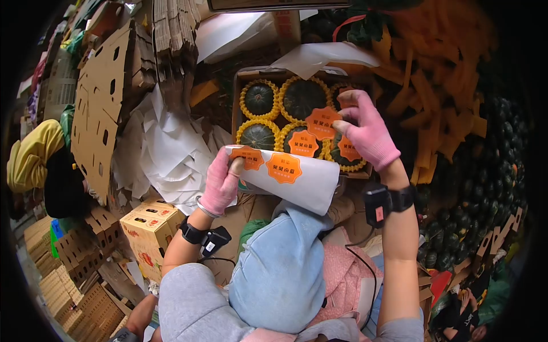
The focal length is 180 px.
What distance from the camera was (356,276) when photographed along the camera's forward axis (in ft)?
1.305

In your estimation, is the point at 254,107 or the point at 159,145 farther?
the point at 159,145

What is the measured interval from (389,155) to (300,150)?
0.187 m

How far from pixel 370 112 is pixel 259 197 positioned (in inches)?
17.71

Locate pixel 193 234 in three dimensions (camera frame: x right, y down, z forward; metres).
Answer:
(-0.149, 0.119, 0.301)

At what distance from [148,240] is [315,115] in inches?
22.62

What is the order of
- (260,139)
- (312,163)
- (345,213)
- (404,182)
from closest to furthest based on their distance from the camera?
(404,182) → (312,163) → (260,139) → (345,213)

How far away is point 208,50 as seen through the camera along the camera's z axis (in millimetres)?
286

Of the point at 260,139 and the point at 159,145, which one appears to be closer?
the point at 260,139

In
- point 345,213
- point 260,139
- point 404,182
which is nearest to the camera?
point 404,182

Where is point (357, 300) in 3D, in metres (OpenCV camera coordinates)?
(0.234, 0.344, 0.334)

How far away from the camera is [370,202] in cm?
22.5

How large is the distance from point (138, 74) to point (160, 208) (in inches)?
19.04

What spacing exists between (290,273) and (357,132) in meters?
0.211

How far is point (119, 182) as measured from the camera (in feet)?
2.094

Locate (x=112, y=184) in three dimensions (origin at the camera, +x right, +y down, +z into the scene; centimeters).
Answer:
(-86.4, 6.4, 66.6)

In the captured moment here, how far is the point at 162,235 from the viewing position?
0.442 metres

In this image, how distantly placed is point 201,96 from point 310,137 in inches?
14.95

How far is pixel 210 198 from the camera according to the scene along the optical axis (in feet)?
0.971

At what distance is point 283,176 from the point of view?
30.2cm

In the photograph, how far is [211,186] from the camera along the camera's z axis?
290 millimetres

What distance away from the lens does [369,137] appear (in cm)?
21.4
